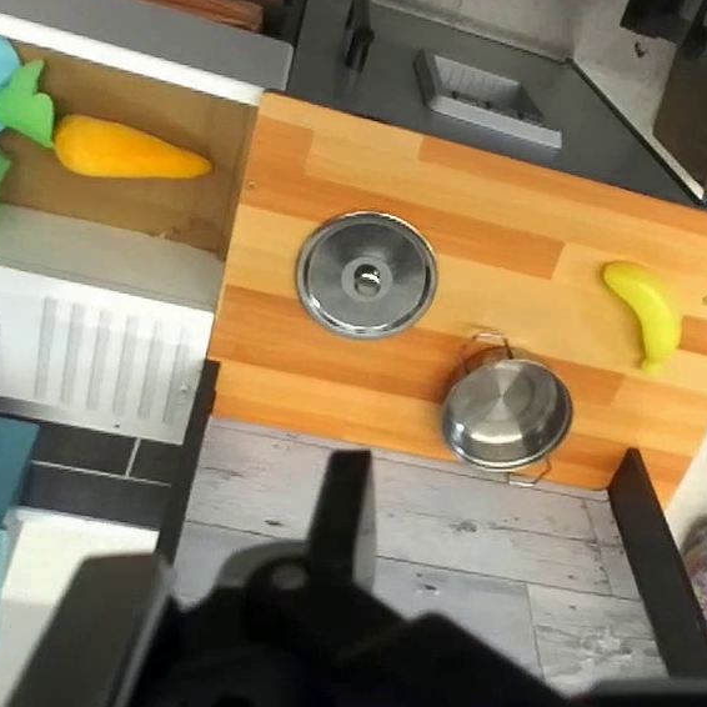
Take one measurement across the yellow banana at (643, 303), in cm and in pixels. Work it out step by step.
Actual size ~ 8.4 cm
Edge pixels: (625, 261), (669, 362)
Size in pixels = sqrt((669 - 625)**2 + (362 - 261)**2) = 110 px
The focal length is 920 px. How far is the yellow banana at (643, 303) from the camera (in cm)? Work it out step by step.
Depth = focal length * actual size / size in pixels = 920 * 8.4 / 110 = 70.3 cm
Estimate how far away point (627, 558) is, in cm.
71.0
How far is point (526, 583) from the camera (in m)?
0.653
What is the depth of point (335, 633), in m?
0.103
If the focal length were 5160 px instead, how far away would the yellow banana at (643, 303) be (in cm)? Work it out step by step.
Depth = focal length * actual size / size in pixels = 5160 * 8.4 / 110 = 394.0 cm
